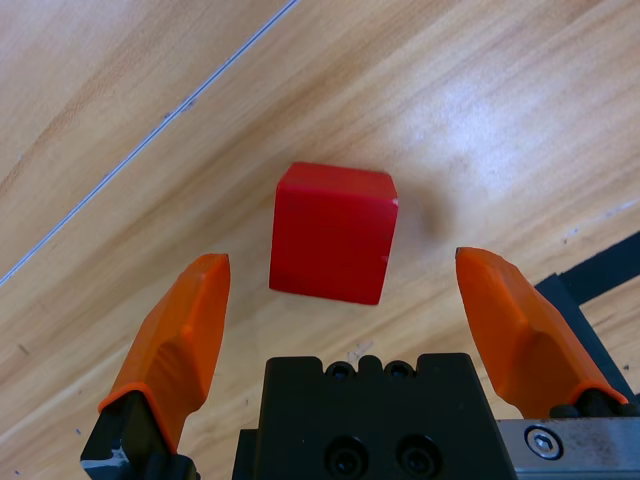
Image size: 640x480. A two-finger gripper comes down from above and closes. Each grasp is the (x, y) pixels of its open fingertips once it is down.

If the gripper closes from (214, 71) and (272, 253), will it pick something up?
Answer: No

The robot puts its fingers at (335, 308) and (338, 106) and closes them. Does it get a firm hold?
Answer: Yes

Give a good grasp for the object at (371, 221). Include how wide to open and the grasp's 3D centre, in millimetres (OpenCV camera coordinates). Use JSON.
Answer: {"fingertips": [[258, 207], [412, 229]], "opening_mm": 63, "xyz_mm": [6, -10, 160]}

